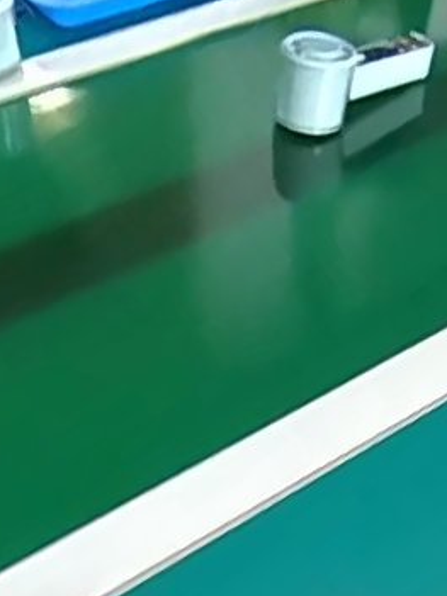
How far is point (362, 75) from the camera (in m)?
0.73
